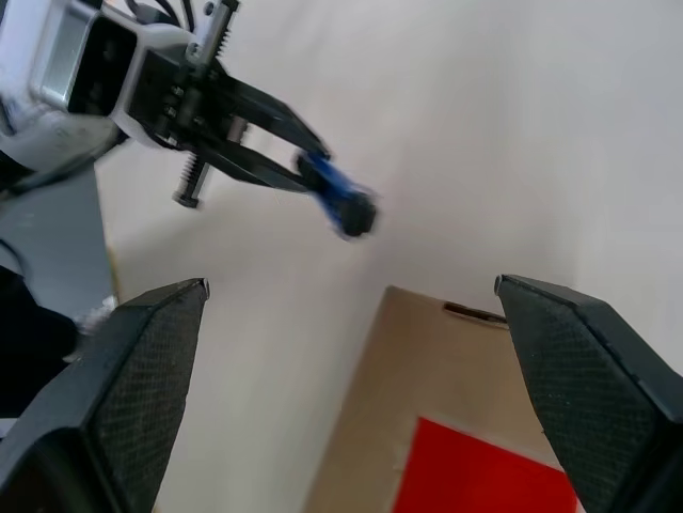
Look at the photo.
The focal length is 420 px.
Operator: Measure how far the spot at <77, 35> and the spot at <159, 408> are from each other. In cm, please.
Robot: My estimate is 13.6cm.
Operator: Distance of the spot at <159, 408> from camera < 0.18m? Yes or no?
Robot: yes
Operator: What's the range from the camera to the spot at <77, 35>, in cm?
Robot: Close to 14.2cm.
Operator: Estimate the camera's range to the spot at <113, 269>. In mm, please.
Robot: I'd estimate 352mm.
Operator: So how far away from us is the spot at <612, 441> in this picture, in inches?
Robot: 2.5in from the camera.
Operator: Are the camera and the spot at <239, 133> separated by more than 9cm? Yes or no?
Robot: yes
